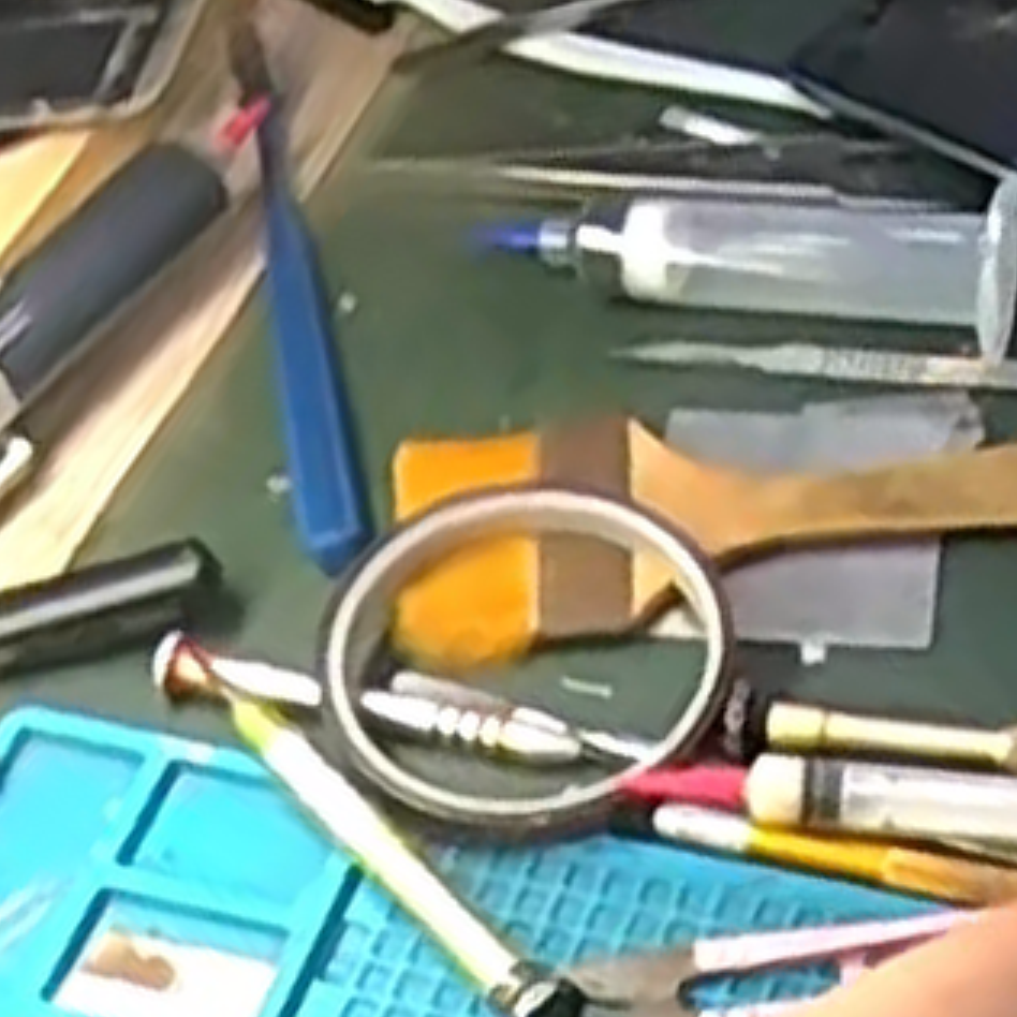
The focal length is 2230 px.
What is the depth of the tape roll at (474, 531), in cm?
47.2
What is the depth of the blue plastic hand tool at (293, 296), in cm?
55.1
